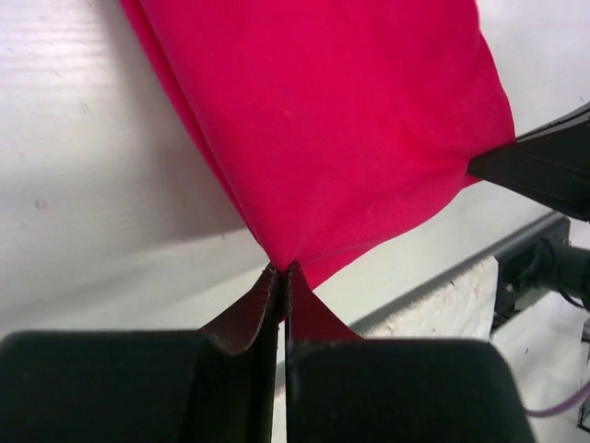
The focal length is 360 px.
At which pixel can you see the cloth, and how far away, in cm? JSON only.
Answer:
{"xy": [322, 121], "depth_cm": 21.4}

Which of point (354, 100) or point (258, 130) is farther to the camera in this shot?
point (354, 100)

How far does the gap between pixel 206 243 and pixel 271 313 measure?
0.404ft

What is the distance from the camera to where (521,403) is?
32 millimetres

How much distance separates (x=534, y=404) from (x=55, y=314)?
0.761 m

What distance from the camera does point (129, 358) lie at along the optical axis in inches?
1.27

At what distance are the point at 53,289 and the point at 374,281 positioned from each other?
0.226 metres

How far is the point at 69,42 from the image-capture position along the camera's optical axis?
15.1cm

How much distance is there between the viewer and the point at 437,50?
255 mm

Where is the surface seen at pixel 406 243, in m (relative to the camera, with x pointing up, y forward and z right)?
(-0.017, 0.318, 0.093)

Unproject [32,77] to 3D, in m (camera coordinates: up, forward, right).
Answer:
(0.060, 0.146, -0.111)

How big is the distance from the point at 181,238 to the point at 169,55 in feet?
0.302

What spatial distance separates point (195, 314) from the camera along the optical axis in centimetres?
21.2

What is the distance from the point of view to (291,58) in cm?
20.2

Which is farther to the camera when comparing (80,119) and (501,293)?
(501,293)

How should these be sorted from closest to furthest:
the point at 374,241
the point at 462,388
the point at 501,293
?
the point at 462,388 < the point at 374,241 < the point at 501,293

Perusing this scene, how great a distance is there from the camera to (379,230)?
220mm

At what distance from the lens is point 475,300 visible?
1.323 ft
